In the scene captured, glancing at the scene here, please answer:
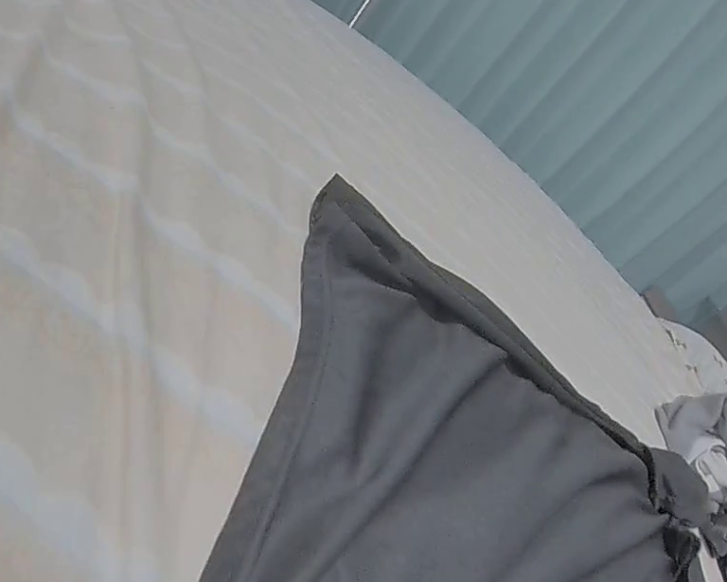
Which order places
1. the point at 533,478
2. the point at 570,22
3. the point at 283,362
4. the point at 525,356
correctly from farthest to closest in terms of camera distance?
the point at 570,22, the point at 525,356, the point at 533,478, the point at 283,362

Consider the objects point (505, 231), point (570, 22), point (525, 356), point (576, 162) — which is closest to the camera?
point (525, 356)

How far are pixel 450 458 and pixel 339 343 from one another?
0.263ft

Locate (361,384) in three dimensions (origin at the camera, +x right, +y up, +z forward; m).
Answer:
(0.000, -0.042, 0.228)

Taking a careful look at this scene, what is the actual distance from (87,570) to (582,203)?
1.827 m

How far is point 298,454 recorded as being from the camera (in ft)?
0.582

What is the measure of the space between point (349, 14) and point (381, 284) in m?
1.463

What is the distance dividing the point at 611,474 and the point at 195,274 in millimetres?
372

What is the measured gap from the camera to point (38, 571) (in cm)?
9.6

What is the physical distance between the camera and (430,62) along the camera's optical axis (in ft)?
5.140

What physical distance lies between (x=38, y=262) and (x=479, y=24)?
1.619 metres

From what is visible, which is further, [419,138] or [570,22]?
[570,22]

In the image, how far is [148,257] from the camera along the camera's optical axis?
20.5 cm

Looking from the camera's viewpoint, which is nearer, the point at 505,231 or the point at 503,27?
the point at 505,231

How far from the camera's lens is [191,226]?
0.243 metres

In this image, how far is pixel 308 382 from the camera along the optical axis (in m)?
0.211

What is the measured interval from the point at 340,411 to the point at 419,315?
145 millimetres

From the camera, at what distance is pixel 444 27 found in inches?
59.50

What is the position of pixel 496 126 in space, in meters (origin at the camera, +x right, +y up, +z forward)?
(0.434, 0.520, 1.633)

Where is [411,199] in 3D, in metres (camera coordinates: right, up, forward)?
(0.047, 0.088, 0.498)

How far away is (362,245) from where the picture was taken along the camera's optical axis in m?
0.315

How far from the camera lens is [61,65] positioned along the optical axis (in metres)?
0.268

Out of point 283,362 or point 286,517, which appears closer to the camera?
point 286,517
